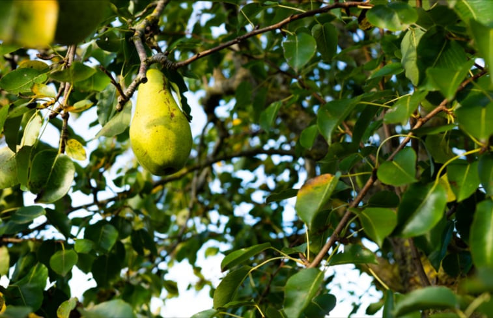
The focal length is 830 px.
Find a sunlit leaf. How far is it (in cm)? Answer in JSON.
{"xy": [314, 196], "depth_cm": 75.9}
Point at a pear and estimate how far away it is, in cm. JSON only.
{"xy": [159, 127], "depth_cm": 94.5}
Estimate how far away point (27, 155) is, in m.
0.95
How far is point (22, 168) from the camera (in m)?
0.95
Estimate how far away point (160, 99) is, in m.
0.99
